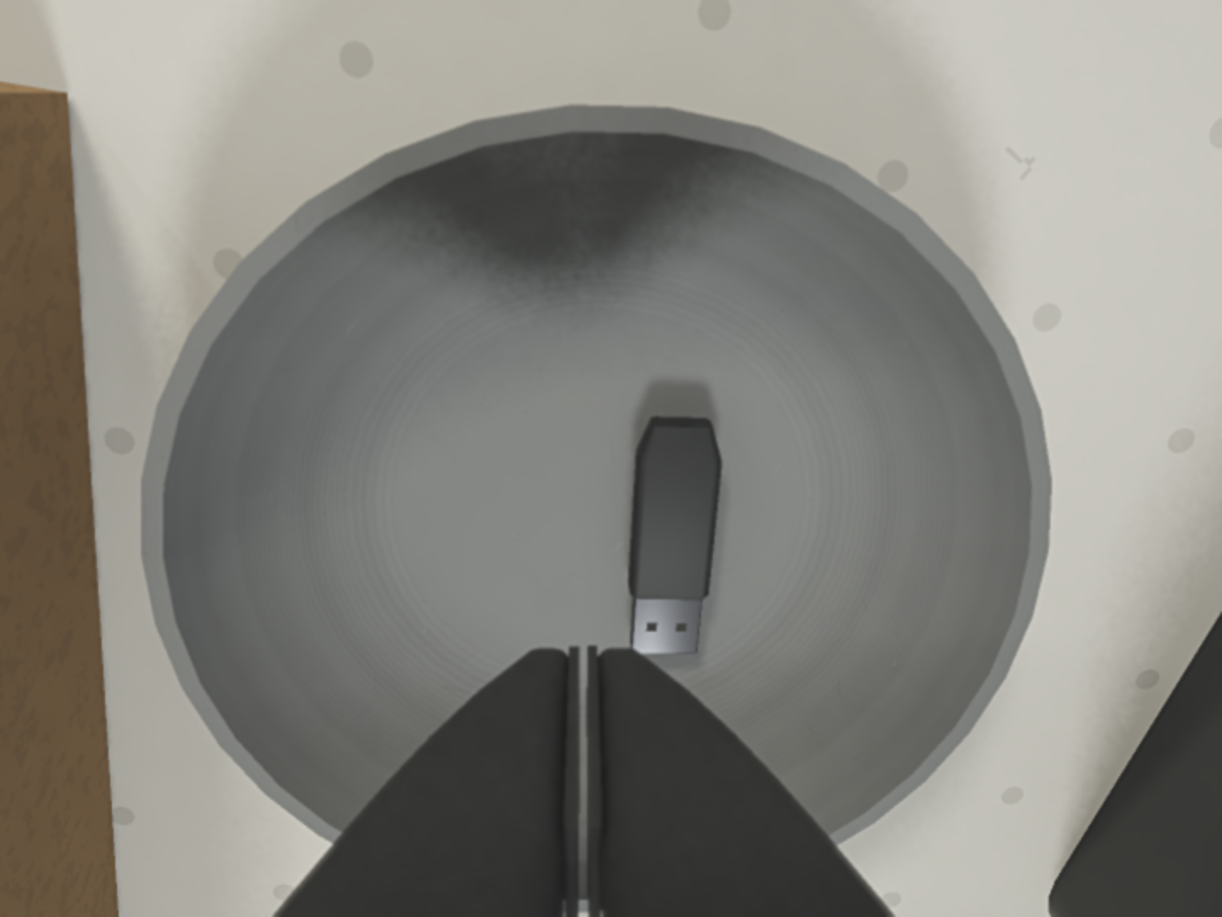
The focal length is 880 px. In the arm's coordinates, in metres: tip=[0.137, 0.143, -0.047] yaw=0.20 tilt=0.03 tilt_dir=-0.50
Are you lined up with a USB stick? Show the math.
USB stick: pixel (672, 532)
Where the gripper would land: (577, 519)
Gap right in the image ≈ 0.016 m
Gap up in the image ≈ 0.001 m
Image right, in the arm's axes = (cos(yaw), sin(yaw)) = (cos(0.20), sin(0.20)) = (0.980, 0.199)
Image up, in the arm's axes = (-sin(yaw), cos(yaw)) = (-0.199, 0.980)
Move = gap right × image right + gap up × image up = 0.016 × (0.980, 0.199) + 0.001 × (-0.199, 0.980) = (0.015, 0.004) m
Goal = tip + move = (0.137, 0.143) + (0.015, 0.004) = (0.152, 0.147) m
Distance to move = √(0.015² + 0.004²) = 0.016 m
Lined up (within 0.02 m)? 0.016 < 0.02, so yes
